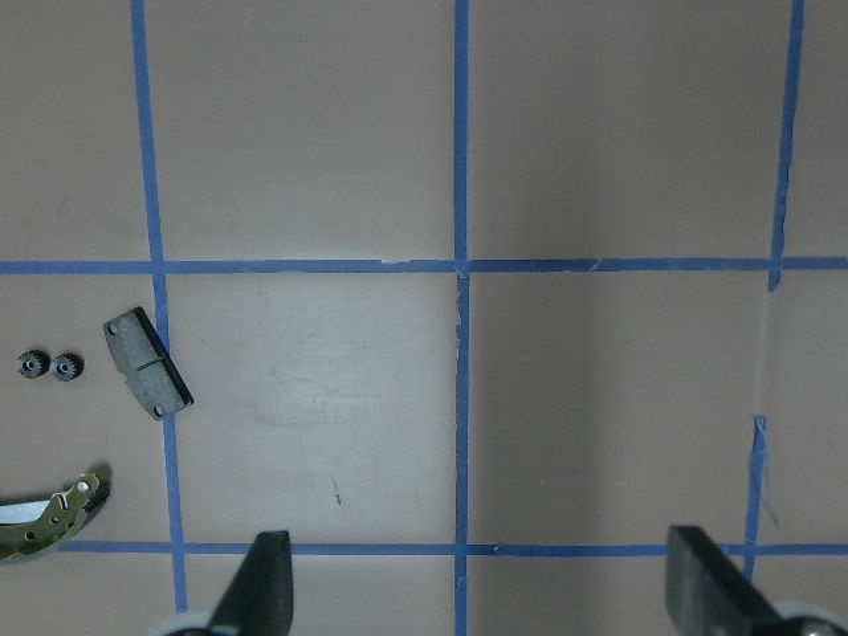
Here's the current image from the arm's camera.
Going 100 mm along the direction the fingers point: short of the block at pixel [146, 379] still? Yes
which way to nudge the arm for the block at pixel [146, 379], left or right The block at pixel [146, 379]? left.
